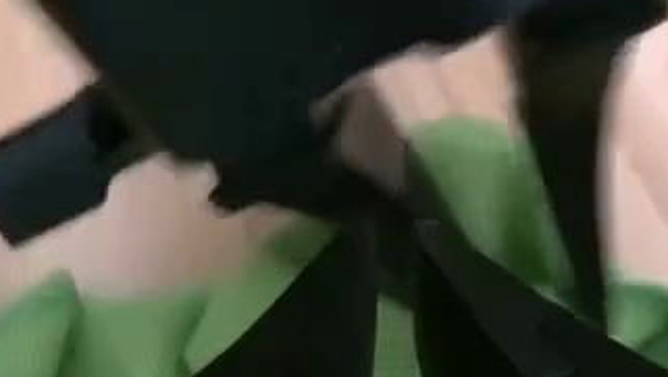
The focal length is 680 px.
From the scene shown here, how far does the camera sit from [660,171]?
250 mm

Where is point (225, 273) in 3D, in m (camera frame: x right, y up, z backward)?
(-0.034, -0.027, -0.219)

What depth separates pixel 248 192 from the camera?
13.4cm

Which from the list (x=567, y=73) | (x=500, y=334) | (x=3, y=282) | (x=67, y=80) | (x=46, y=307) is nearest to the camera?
(x=500, y=334)

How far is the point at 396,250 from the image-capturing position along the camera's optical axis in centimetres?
14.7

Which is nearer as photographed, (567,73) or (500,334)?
(500,334)

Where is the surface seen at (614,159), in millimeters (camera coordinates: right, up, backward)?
(106, 11, -252)

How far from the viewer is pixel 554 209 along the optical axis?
14.2cm

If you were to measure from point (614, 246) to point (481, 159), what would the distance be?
5.8 cm

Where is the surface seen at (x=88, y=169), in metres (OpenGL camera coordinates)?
(-0.048, 0.004, -0.132)

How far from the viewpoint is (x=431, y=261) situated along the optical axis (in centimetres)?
9.3

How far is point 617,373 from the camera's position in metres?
0.062

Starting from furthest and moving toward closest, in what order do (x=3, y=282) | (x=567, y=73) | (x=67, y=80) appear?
1. (x=67, y=80)
2. (x=3, y=282)
3. (x=567, y=73)

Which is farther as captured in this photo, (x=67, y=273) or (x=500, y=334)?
(x=67, y=273)

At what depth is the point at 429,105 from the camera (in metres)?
0.260

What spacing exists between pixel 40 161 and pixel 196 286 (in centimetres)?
9.2

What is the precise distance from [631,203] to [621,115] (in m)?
0.040

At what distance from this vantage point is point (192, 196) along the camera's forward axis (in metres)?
0.233

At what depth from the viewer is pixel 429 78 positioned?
0.267 meters

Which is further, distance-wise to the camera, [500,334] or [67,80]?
[67,80]

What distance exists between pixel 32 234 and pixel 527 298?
103mm

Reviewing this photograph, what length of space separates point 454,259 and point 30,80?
0.700 feet

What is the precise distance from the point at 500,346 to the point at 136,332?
14.3 cm
